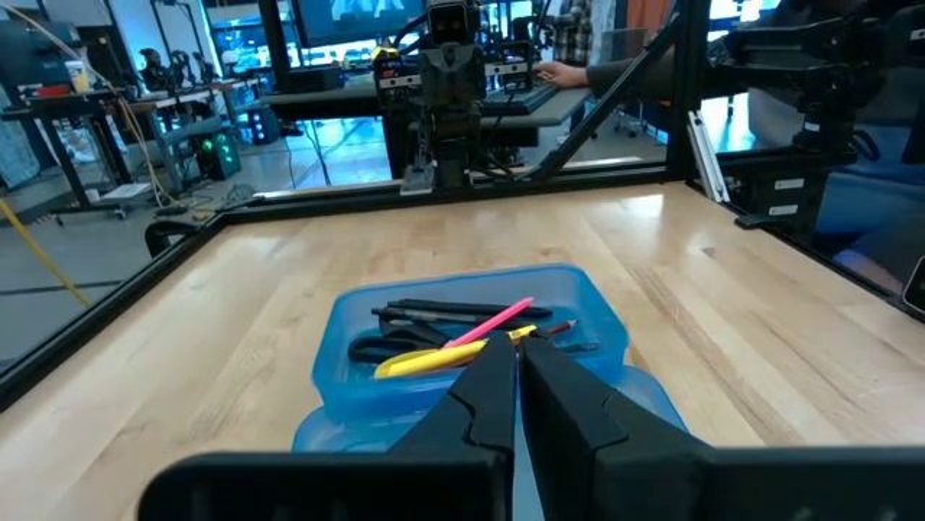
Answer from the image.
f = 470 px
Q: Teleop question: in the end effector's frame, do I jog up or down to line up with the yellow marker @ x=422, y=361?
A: Down
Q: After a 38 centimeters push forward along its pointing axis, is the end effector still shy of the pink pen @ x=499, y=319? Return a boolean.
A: False
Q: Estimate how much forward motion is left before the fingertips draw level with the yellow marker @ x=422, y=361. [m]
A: 0.20 meters
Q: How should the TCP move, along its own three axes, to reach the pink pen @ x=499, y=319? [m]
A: 0.02 meters right, 0.12 meters down, 0.25 meters forward
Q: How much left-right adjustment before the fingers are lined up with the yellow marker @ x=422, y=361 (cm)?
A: 4 centimeters left
